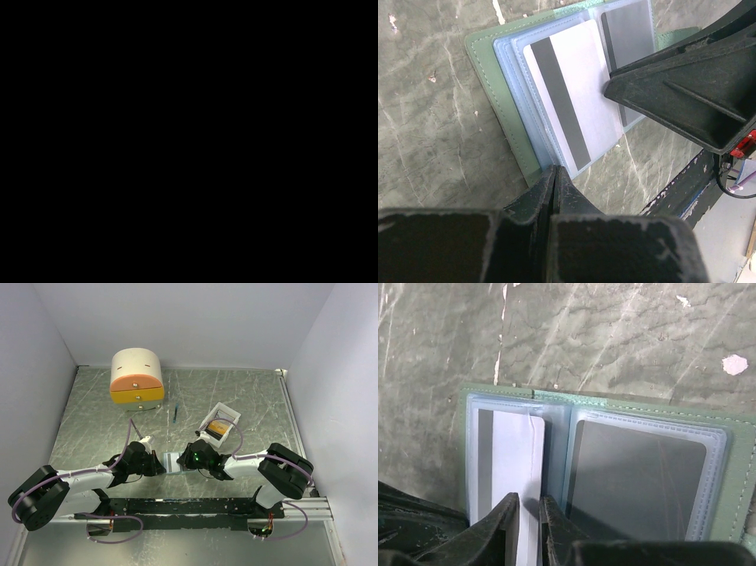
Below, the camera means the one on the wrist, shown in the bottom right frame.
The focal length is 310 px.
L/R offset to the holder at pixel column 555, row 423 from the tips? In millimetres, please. Right by 10mm
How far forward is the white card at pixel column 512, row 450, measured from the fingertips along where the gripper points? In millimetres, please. 23mm
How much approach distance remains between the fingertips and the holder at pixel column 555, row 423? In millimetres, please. 25mm
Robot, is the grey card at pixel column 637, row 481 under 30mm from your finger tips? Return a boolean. False
